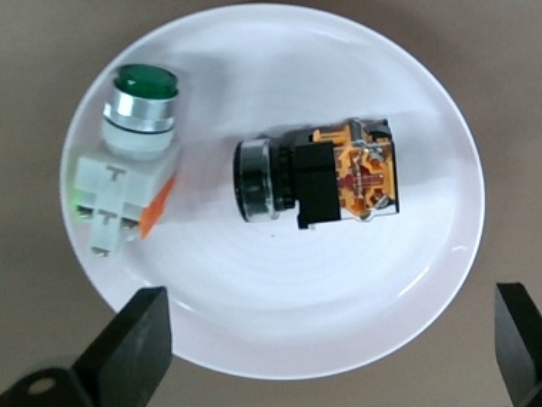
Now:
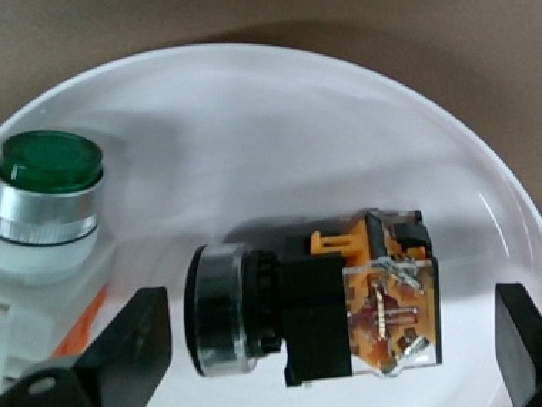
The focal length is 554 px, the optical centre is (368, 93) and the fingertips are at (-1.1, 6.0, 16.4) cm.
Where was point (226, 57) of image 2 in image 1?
[257, 14]
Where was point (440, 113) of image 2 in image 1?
[398, 50]
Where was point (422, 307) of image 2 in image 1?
[385, 173]
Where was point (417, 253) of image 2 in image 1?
[382, 141]
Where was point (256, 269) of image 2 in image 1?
[277, 154]
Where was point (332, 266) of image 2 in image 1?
[327, 147]
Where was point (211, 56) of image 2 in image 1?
[248, 13]
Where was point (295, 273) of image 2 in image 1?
[303, 152]
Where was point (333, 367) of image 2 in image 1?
[328, 214]
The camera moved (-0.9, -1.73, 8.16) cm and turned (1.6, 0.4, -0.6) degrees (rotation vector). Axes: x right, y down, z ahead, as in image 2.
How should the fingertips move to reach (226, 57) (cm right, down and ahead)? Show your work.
In image 1: (257, 14)
Lens distortion: small
Without the rotation = (257, 14) rotated by (-1.6, -0.4, 0.6) degrees = (254, 28)
Parallax in y = 28 − 57 = -29 px
Pixels from centre = 28 − 93 = -65 px
Depth = (focal length × move down − pixels from centre × move ahead) ÷ parallax = (554 × (-1.73) − (-65) × 8.16) ÷ (-29) = (-958.42 − (-530.4)) ÷ (-29) = -428.02 ÷ (-29) = 14.8 cm
Right of the camera = (x − centre x) × depth ÷ focal length = (226 − 368) × 14.8 ÷ 554 = -3.8 cm
Down from the camera = (y − centre y) × depth ÷ focal length = (57 − 93) × 14.8 ÷ 554 = -1.0 cm
Offset = (right, down, depth) − fingertips = (-3.8, -1.0, 14.8) − (-1.1, 6.0, 16.4) = (-2.7, -7.0, -1.6) cm
Between the fingers? no
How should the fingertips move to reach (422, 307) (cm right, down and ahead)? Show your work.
In image 1: (385, 173)
Lens distortion: small
Without the rotation = (385, 173) rotated by (-1.6, -0.4, 0.6) degrees = (380, 189)
Parallax in y = 189 − 307 = -118 px
Pixels from centre = 189 − 93 = 96 px
Depth = (focal length × move down − pixels from centre × move ahead) ÷ parallax = (554 × (-1.73) − 96 × 8.16) ÷ (-118) = (-958.42 − 783.36) ÷ (-118) = -1741.78 ÷ (-118) = 14.8 cm
Right of the camera = (x − centre x) × depth ÷ focal length = (422 − 368) × 14.8 ÷ 554 = 1.4 cm
Down from the camera = (y − centre y) × depth ÷ focal length = (307 − 93) × 14.8 ÷ 554 = 5.7 cm
Offset = (right, down, depth) − fingertips = (1.4, 5.7, 14.8) − (-1.1, 6.0, 16.4) = (2.5, -0.3, -1.6) cm
Between the fingers? maybe
